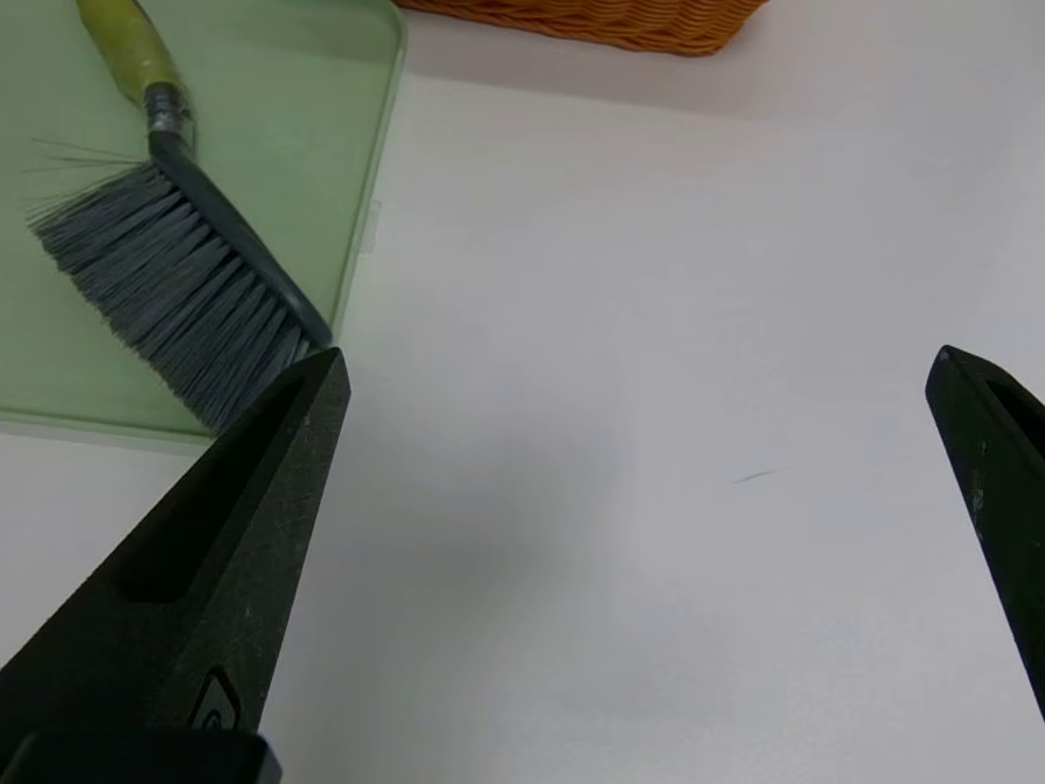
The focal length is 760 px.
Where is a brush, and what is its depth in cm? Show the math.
Location: (161, 255)
Opposite edges: (53, 259), (204, 171)
Apparent span = sqrt((204 - 53)^2 + (259 - 171)^2) = 175 px
Actual span ≈ 7.1 cm
Depth = focal length * actual span / apparent span = 760 * 7.1 / 175 = 30.8 cm
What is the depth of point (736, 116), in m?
0.427
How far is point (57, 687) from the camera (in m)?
0.063
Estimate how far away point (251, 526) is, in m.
0.083
